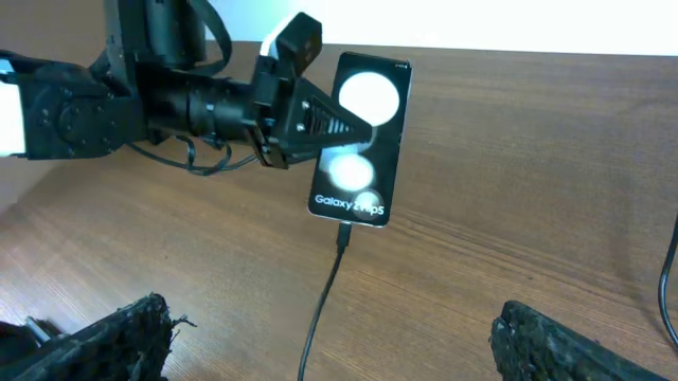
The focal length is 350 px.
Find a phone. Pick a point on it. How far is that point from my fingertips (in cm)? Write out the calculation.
Where the fingertips would meet: pixel (335, 315), depth ≈ 9.5 cm
Phone: pixel (356, 167), depth ≈ 30.4 cm
Ahead = object depth - fingertip depth = 30.4 - 9.5 = 20.9 cm
Right of the fingertips ≈ 1.8 cm
Down from the fingertips ≈ -5.4 cm
Straight-line distance = sqrt(ahead^2 + right^2 + down^2) = sqrt(20.9^2 + 1.8^2 + (-5.4)^2) = 21.7 cm
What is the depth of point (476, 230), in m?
0.427
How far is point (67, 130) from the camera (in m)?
0.237
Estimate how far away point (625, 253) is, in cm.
36.6
